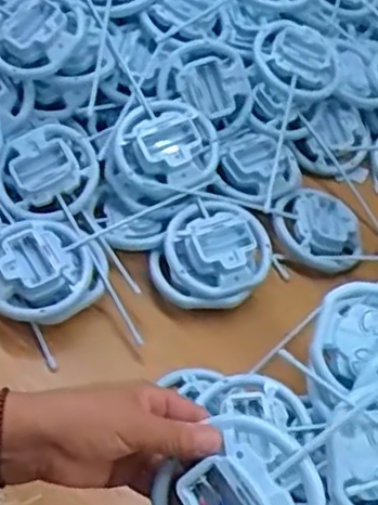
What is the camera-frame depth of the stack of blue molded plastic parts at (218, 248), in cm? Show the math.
Edge pixels: (148, 254), (272, 254)
True span parallel to the image plane: about 12.4 cm
Span in pixels = 272 - 148 = 124 px
Focal length: about 760 px
Distance from the camera = focal length * true span / span in pixels = 760 * 12.4 / 124 = 76.0 cm
